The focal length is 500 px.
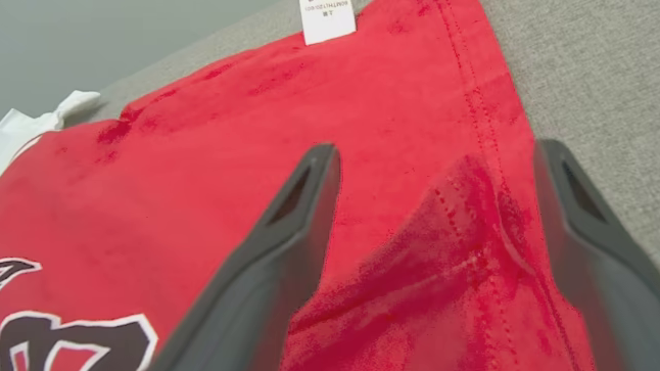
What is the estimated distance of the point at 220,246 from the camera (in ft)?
0.654

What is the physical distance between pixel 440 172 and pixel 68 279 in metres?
0.162

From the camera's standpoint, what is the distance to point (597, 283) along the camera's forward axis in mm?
74

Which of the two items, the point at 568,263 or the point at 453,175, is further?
the point at 453,175

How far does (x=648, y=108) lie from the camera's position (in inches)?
5.57

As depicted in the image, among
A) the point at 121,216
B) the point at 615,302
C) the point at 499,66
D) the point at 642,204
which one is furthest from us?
the point at 121,216

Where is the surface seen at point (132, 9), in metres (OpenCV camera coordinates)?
(-0.233, -0.209, 0.620)

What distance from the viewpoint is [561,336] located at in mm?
123

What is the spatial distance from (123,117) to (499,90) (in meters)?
0.218

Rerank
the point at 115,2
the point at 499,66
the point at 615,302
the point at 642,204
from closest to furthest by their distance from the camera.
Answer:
the point at 615,302, the point at 642,204, the point at 499,66, the point at 115,2

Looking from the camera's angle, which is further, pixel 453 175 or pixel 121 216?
pixel 121 216

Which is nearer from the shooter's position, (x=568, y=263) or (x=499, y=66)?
(x=568, y=263)

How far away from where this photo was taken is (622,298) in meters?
0.070

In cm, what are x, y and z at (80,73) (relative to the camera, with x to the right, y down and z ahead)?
(-31.3, -14.4, 68.1)

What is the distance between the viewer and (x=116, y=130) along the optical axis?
0.291m

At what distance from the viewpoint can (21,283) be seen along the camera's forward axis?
24.5 centimetres

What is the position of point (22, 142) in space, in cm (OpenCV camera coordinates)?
(-20.7, -3.1, 37.9)

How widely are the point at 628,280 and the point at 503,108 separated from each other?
104mm

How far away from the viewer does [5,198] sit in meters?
0.308

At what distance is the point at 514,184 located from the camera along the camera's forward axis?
14.8cm

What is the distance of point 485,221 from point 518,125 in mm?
36

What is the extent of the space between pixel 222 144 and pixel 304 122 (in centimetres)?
4.3
